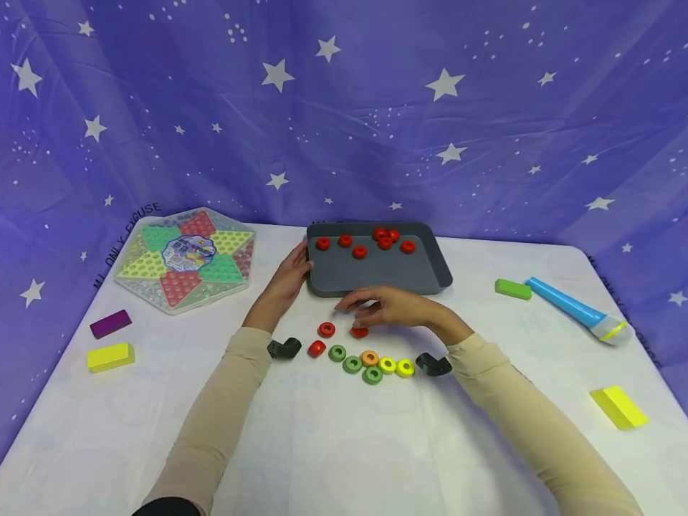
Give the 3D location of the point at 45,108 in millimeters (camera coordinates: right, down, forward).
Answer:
(-407, -229, 398)

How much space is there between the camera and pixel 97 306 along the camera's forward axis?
1.759ft

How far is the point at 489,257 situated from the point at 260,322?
52.4 centimetres

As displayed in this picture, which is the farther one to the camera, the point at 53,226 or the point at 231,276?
the point at 231,276

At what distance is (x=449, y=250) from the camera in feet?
2.528

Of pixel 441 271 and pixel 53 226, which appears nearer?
pixel 53 226

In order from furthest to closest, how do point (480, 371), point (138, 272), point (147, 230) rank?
point (147, 230)
point (138, 272)
point (480, 371)

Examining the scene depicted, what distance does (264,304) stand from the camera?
51.4 cm

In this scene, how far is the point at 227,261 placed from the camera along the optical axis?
0.635 m

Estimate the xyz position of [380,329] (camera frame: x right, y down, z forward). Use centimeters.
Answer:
(6.4, 14.2, 60.5)

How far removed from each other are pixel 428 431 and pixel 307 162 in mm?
523

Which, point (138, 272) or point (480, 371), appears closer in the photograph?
point (480, 371)

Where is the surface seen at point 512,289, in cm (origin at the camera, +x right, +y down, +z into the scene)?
(32.7, 6.9, 69.6)

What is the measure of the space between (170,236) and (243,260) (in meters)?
0.169

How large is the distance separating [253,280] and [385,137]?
369mm

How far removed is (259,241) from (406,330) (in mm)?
356

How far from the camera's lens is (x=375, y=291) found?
53.2cm

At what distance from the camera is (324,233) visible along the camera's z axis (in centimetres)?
69.6

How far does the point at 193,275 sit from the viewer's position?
0.600 m

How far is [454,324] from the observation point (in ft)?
1.582

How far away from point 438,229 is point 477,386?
1.317ft

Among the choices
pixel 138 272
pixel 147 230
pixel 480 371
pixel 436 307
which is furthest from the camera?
pixel 147 230

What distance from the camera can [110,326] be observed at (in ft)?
1.673
